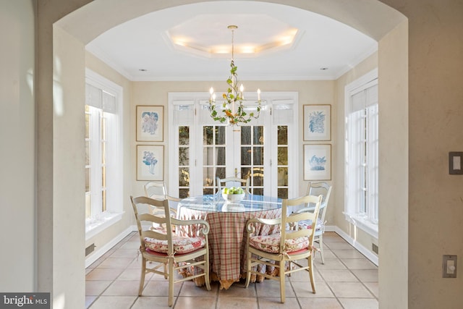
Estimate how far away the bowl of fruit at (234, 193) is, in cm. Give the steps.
Edge pixels: (221, 194), (245, 194)
Actual size ≈ 26.6 cm
Size in pixels = 245 − 221 = 24 px
Focal length ≈ 330 px
Depth = focal length × actual size ÷ size in pixels = 330 × 26.6 ÷ 24 = 365.8 cm
